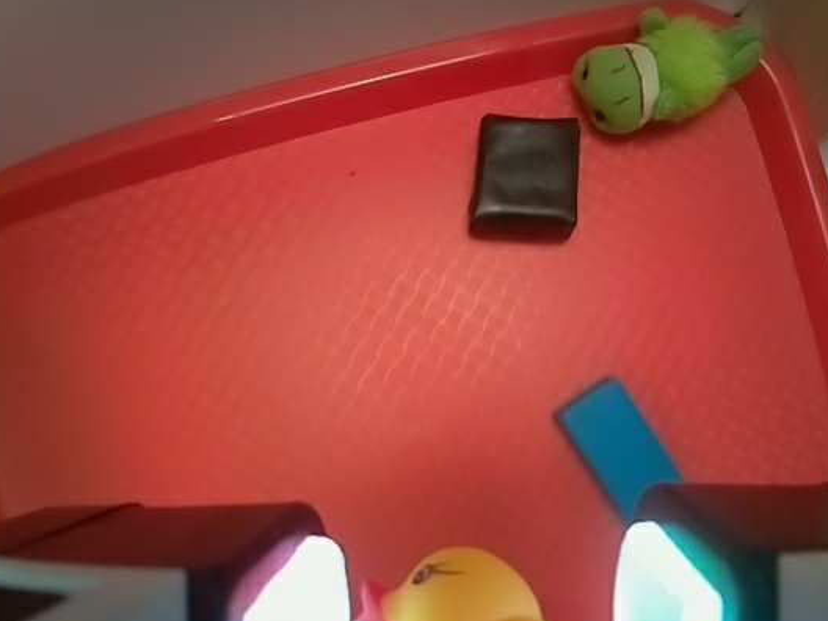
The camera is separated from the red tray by 8.9in.
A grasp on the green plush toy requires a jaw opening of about 1.7in.
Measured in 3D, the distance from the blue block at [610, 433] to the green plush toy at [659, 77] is 5.7in.
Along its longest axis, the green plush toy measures 2.4in.
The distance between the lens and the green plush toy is 7.9in.
